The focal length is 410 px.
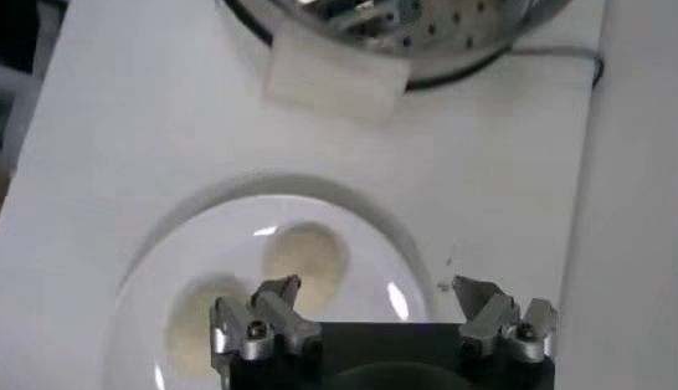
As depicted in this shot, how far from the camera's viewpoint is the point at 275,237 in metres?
0.410

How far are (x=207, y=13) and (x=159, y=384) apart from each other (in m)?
0.366

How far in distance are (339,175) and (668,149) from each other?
33.5cm

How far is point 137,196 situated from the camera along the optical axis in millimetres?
404

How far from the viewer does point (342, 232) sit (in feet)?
1.363

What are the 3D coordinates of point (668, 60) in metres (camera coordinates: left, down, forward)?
(-0.354, -0.145, 0.420)

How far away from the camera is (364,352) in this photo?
0.491ft

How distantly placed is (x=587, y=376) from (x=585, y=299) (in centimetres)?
8.2

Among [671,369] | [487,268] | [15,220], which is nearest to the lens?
[671,369]

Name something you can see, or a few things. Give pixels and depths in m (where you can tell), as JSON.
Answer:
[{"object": "baozi", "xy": [306, 257], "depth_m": 0.415}, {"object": "cable", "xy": [564, 52]}, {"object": "plate", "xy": [366, 237], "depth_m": 0.416}]

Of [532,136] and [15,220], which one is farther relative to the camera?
[532,136]

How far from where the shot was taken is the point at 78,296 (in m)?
0.391

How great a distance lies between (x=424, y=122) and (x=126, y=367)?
38.1 cm

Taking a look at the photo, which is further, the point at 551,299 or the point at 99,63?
the point at 551,299

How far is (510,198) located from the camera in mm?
463

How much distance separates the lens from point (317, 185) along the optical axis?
16.96 inches

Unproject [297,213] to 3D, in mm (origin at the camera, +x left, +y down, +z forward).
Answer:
(40, 18, 409)

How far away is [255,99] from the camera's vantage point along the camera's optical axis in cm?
42.7
